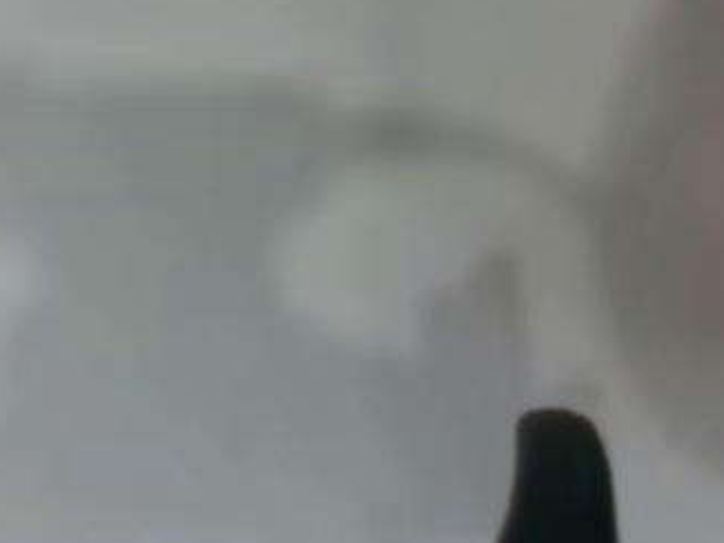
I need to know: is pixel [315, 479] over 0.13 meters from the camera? Yes
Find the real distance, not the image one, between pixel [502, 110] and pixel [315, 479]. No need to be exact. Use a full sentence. Going straight from pixel [502, 110] to pixel [315, 479] covers 0.09 meters.
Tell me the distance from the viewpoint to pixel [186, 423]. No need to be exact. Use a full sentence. Measured from the camera, pixel [186, 423] is 0.30 meters away.
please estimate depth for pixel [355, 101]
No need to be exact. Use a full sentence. The depth of pixel [355, 101] is 0.30 meters.
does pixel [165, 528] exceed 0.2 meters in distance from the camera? Yes
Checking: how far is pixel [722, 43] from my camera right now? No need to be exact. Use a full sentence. From where the picture was taken, pixel [722, 43] is about 0.32 meters away.
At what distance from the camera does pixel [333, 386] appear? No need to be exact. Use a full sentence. In camera coordinates, pixel [333, 386] has a depth of 0.31 meters.
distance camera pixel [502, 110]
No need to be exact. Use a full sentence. The scene depth at pixel [502, 110] is 0.31 meters.
